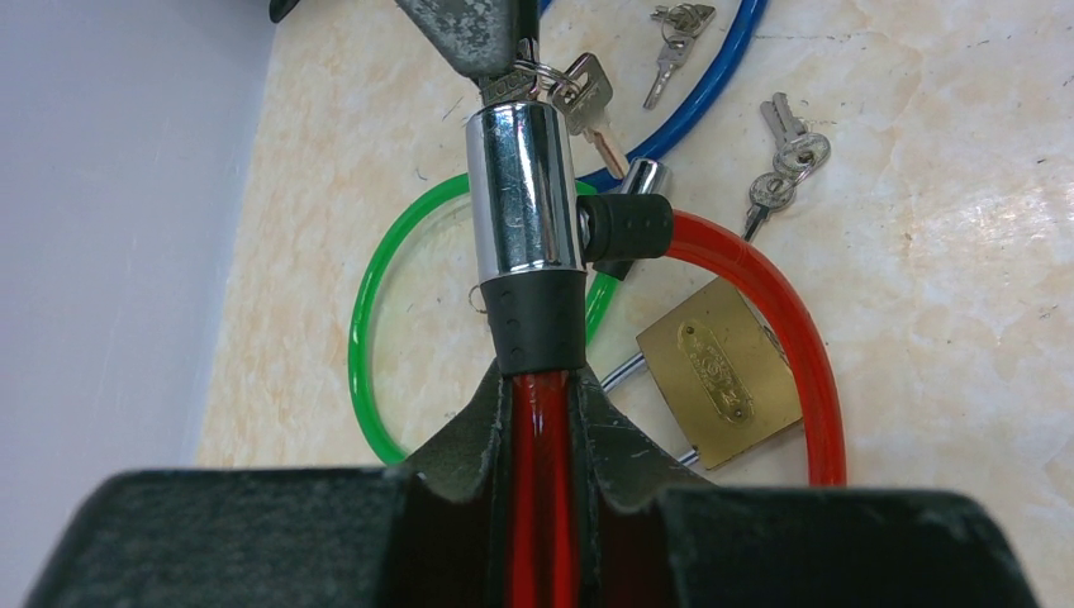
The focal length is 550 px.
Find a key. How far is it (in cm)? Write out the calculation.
Location: (676, 50)
Edges: (647, 107), (683, 35)
Span in pixels = sqrt((683 - 647)^2 + (107 - 35)^2) = 80 px
True span: about 4.1 cm
Distance from the camera = focal length * true span / span in pixels = 550 * 4.1 / 80 = 28.2 cm
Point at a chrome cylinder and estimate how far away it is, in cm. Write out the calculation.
Location: (519, 164)
Edges: (514, 101), (531, 270)
Span in pixels = sqrt((531 - 514)^2 + (270 - 101)^2) = 170 px
True span: about 3.7 cm
Distance from the camera = focal length * true span / span in pixels = 550 * 3.7 / 170 = 12.0 cm
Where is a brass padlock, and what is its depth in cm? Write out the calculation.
Location: (713, 357)
Edges: (682, 304), (760, 441)
Span in pixels = sqrt((760 - 682)^2 + (441 - 304)^2) = 158 px
True span: about 6.4 cm
Distance from the camera = focal length * true span / span in pixels = 550 * 6.4 / 158 = 22.3 cm
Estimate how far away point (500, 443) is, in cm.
9.2
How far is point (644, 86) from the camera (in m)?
0.299
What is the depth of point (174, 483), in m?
0.035
